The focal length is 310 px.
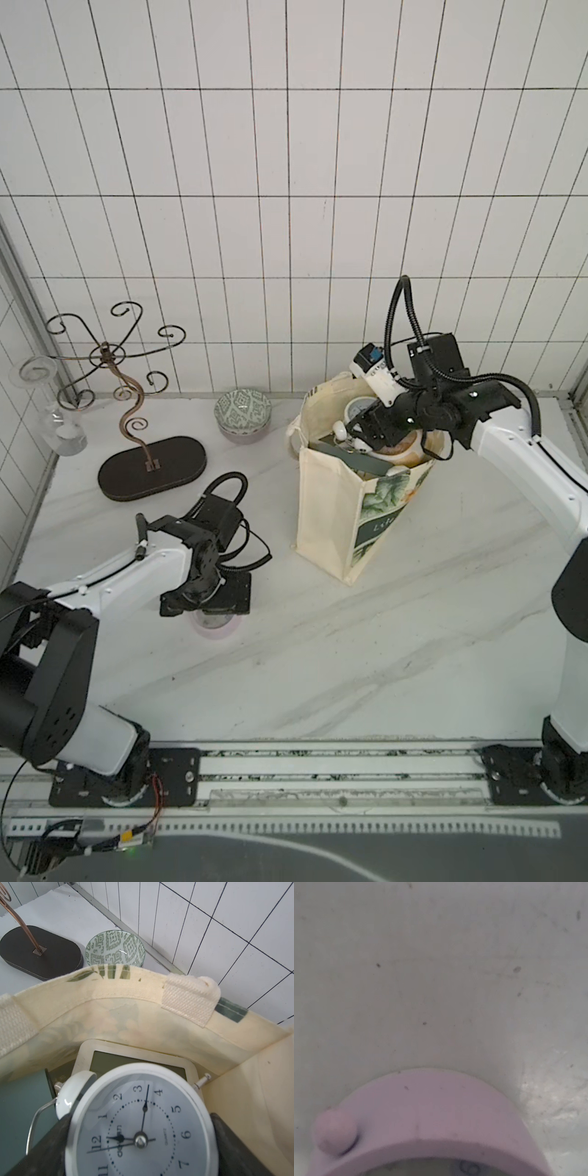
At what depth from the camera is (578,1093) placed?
109mm

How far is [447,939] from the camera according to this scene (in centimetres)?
8.9

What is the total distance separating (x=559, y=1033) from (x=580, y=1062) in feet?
0.04

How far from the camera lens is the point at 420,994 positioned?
0.303ft

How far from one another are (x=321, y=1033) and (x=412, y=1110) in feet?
0.12

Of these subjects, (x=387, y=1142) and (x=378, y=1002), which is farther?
(x=378, y=1002)

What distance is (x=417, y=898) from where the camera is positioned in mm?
85

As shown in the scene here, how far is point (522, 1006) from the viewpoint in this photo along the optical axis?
9.7cm

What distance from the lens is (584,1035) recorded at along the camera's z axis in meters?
0.10

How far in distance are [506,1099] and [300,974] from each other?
0.07m

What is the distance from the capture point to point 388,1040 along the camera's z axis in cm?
9.5

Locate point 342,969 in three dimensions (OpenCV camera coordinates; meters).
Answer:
(-0.029, -0.016, 0.087)

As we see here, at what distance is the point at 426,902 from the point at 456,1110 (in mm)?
53

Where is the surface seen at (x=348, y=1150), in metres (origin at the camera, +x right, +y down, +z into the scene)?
(-0.022, 0.027, 0.071)

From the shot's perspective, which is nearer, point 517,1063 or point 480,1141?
point 480,1141

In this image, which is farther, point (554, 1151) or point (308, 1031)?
point (554, 1151)

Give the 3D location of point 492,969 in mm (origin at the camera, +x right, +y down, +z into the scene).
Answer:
(14, -16, 93)

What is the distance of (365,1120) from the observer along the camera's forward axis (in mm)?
79

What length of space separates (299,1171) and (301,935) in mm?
77

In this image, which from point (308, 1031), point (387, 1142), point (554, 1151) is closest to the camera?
point (387, 1142)

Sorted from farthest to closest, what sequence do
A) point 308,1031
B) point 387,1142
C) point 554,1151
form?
point 554,1151
point 308,1031
point 387,1142

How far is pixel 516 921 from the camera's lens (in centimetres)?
9.0
